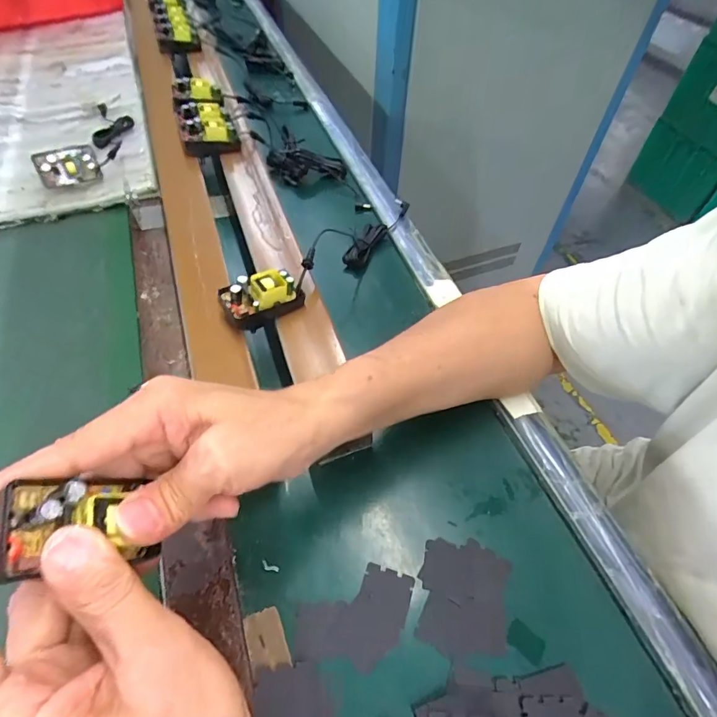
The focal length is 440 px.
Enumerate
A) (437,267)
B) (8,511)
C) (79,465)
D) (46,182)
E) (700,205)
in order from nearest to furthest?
(8,511)
(79,465)
(437,267)
(46,182)
(700,205)

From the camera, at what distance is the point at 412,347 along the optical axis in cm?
31.1

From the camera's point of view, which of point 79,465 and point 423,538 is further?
point 423,538

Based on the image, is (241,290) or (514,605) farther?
(241,290)

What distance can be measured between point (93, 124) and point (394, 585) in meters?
0.775

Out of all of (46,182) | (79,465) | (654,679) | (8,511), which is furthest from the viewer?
(46,182)

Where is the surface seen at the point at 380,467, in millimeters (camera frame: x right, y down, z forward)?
(19, 93, 373)

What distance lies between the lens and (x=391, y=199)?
0.568 m

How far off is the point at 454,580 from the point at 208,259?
0.362 m

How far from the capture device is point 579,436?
4.350 ft

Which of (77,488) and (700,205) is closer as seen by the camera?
(77,488)

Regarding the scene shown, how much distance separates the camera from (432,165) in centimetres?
103.5

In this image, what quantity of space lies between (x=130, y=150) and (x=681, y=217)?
6.861ft

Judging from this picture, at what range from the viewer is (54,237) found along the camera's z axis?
0.556 meters

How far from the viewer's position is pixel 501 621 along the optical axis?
1.005 feet

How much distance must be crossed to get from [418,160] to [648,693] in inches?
39.22

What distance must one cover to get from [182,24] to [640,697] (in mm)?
1074

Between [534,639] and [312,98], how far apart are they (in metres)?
0.795

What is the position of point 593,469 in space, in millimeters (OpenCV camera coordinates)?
(275, 130, 513)

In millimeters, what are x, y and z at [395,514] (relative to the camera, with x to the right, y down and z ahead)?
(29, 125, 349)

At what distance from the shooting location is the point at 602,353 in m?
0.337

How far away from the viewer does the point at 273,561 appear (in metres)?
0.327

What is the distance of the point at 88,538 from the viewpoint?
187mm
